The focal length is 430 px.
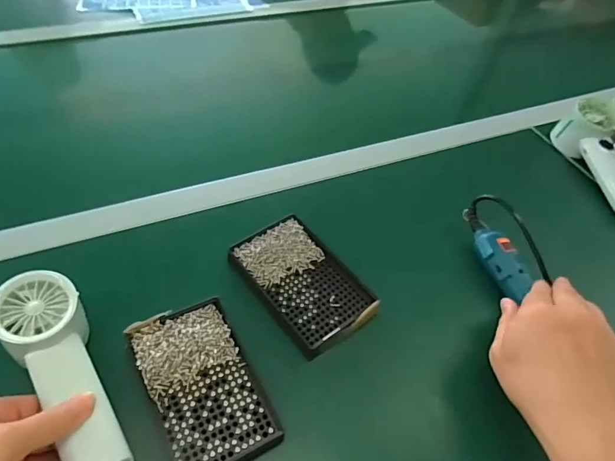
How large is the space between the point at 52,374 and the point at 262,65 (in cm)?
148.2

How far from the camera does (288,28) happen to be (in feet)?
5.064

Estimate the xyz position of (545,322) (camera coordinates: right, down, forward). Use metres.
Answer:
(0.180, 0.070, 0.339)

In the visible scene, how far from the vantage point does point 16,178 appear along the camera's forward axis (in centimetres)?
108.9

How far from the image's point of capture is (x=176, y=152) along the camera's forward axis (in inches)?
63.62

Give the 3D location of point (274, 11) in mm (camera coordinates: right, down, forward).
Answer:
(-67, -438, 863)

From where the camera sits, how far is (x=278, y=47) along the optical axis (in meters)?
1.582

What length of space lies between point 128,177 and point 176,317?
1.209 meters

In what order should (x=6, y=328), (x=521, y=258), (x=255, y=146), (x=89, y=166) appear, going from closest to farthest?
(x=6, y=328) < (x=521, y=258) < (x=89, y=166) < (x=255, y=146)

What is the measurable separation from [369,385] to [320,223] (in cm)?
22.8

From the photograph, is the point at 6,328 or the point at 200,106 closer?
the point at 6,328

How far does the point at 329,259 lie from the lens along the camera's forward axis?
0.458m

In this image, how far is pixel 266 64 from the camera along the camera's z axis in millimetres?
1612

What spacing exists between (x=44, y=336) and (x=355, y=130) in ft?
4.797

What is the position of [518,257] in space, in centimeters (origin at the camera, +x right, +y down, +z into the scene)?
(22.0, 2.9, 46.5)

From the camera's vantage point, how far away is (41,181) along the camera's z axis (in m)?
1.165

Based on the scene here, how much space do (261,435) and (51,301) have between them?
0.664 feet

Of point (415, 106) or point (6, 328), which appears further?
point (415, 106)

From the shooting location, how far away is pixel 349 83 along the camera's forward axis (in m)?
1.571

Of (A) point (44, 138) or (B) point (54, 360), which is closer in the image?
(B) point (54, 360)

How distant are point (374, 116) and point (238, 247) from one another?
1.281 meters

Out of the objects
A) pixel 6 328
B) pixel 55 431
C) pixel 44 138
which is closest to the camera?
pixel 55 431

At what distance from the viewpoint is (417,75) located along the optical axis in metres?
1.468
